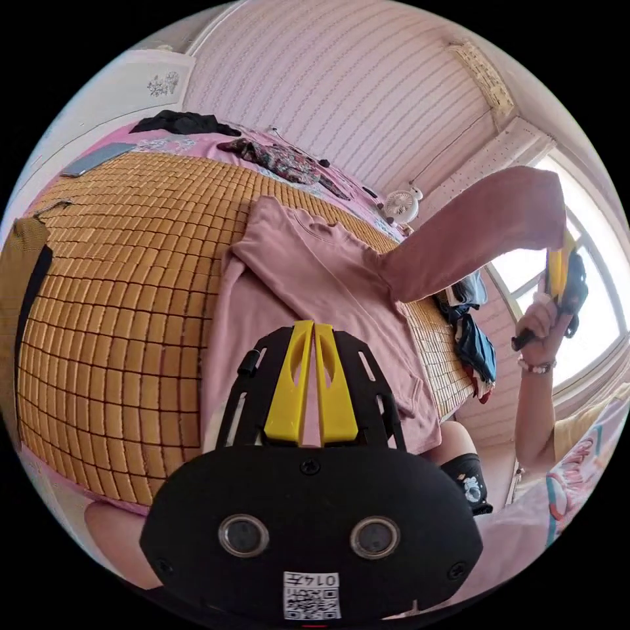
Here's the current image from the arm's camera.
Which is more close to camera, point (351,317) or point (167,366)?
Point (167,366)
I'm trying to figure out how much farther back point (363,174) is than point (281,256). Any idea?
Around 1.029 m
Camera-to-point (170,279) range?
Around 0.191 m
